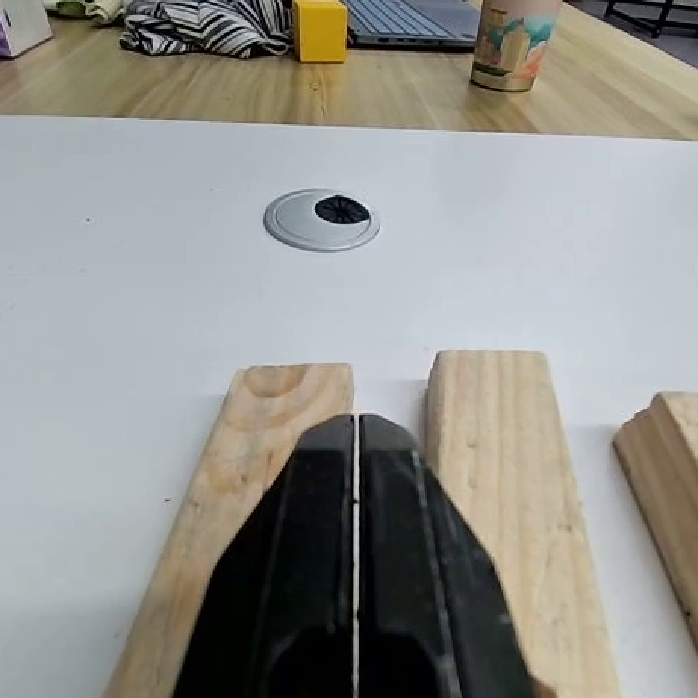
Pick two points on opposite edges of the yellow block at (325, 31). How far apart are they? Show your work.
True size ≈ 5.4 cm
Edge pixels: (292, 31), (345, 31)
Apparent size = 345 − 292 = 53 px
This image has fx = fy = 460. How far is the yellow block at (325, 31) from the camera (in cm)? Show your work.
Distance from the camera = focal length × true size ÷ apparent size = 460 × 5.4 ÷ 53 = 46.9 cm
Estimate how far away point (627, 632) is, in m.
0.12
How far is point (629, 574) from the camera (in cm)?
13.2
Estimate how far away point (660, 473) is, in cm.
13.9
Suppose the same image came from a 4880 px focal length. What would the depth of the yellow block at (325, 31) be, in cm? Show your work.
Distance from the camera = focal length × true size ÷ apparent size = 4880 × 5.4 ÷ 53 = 497.2 cm
